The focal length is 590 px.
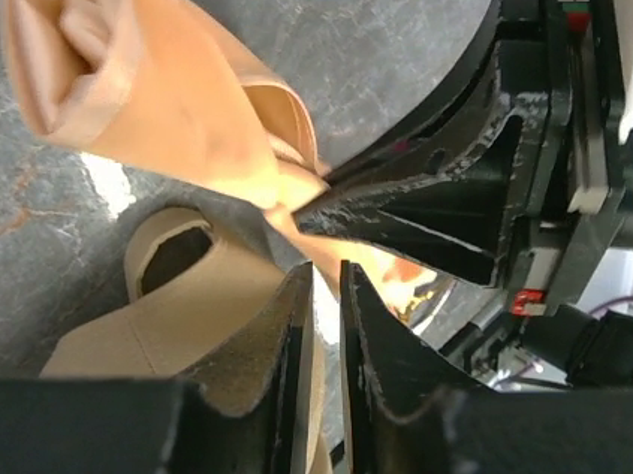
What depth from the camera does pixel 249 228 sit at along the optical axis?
0.311 m

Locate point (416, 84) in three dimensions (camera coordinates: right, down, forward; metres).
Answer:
(0.062, -0.094, 0.356)

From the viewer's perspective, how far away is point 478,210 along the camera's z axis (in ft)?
0.645

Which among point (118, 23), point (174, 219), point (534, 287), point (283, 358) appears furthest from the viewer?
point (174, 219)

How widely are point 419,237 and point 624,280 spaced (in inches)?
28.76

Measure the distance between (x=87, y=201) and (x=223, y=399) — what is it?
198 millimetres

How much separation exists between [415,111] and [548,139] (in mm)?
62

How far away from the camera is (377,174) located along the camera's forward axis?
20.3cm

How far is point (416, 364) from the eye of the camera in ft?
0.282

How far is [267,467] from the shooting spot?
3.02 inches

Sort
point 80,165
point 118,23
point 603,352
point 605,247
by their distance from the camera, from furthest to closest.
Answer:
point 603,352, point 80,165, point 605,247, point 118,23

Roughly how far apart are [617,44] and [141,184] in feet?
0.636

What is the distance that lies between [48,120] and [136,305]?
5.20 inches

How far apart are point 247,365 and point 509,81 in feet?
0.319

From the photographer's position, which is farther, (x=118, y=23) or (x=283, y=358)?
(x=118, y=23)

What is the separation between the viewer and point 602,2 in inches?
5.74

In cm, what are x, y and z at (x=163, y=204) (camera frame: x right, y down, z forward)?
(-7.0, -1.5, 27.0)

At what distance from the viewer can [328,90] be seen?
30.9cm

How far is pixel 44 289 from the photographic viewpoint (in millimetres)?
248

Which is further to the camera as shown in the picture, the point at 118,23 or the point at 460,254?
the point at 460,254

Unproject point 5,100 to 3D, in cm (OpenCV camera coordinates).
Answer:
(-11.1, -4.9, 20.8)

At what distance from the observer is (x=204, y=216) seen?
0.278m

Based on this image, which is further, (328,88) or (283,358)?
(328,88)
